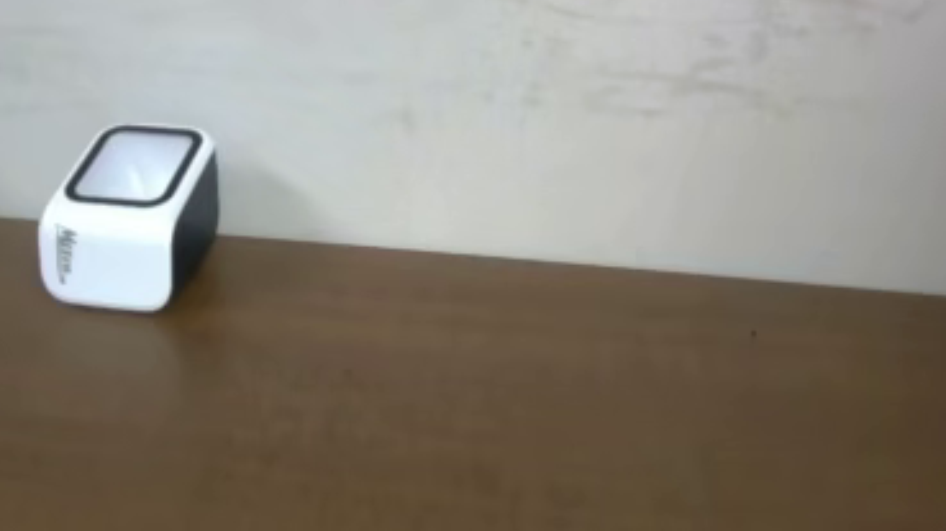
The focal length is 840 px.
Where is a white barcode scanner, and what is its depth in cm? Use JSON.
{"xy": [129, 219], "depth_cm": 51.4}
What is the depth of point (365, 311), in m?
0.546
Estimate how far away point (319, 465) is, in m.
0.402
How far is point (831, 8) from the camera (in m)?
0.520
